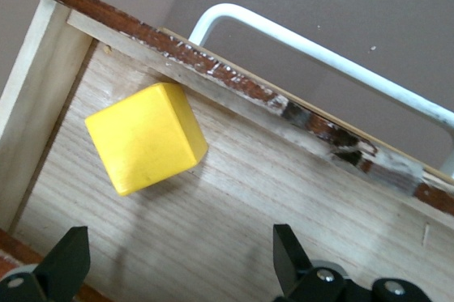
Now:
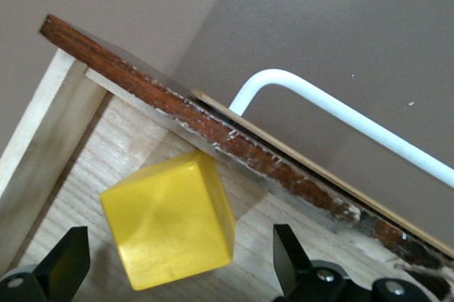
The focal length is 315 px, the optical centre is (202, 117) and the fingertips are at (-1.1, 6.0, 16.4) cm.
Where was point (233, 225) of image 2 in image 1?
[204, 147]
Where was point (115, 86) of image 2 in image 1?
[87, 19]
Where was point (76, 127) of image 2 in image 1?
[65, 75]
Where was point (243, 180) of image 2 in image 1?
[211, 109]
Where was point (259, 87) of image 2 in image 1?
[213, 19]
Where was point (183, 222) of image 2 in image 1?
[153, 133]
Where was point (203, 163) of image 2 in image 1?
[171, 89]
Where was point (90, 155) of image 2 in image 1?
[80, 101]
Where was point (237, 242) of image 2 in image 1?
[210, 165]
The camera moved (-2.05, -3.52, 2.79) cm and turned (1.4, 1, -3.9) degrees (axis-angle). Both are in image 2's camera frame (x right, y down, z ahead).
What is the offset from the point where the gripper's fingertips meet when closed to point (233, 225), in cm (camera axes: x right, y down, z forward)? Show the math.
Match in image 1: (204, 147)
Lens distortion: small
Without the rotation = (204, 147) rotated by (-1.4, -1, 3.9) degrees = (196, 155)
Shift in y = 155 - 225 = -70 px
Pixels from centre = 155 - 117 = 38 px
Depth = (focal length * move down - pixels from centre * move ahead) / shift = (315 * (-3.52) - 38 * 2.79) / (-70) = (-1108.8 - 106.02) / (-70) = -1214.82 / (-70) = 17.4 cm
Right of the camera = (x - centre x) * depth / focal length = (233 - 202) * 17.4 / 315 = 1.7 cm
Down from the camera = (y - centre y) * depth / focal length = (225 - 117) * 17.4 / 315 = 6.0 cm
Offset = (right, down, depth) - fingertips = (1.7, 6.0, 17.4) - (-1.1, 6.0, 16.4) = (2.8, 0.0, 1.0) cm
If I closed now, would that point be between the fingertips? maybe
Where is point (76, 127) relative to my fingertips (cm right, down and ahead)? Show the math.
Match in image 1: (65, 75)
Lens distortion: small
Without the rotation = (65, 75) rotated by (-1.4, -1, 3.9) degrees = (62, 73)
Shift in y = 73 - 127 = -54 px
Pixels from centre = 73 - 117 = -44 px
Depth = (focal length * move down - pixels from centre * move ahead) / shift = (315 * (-3.52) - (-44) * 2.79) / (-54) = (-1108.8 - (-122.76)) / (-54) = -986.04 / (-54) = 18.3 cm
Right of the camera = (x - centre x) * depth / focal length = (76 - 202) * 18.3 / 315 = -7.3 cm
Down from the camera = (y - centre y) * depth / focal length = (127 - 117) * 18.3 / 315 = 0.6 cm
Offset = (right, down, depth) - fingertips = (-7.3, 0.6, 18.3) - (-1.1, 6.0, 16.4) = (-6.2, -5.4, 1.9) cm
If I closed now, would that point be between the fingertips? no
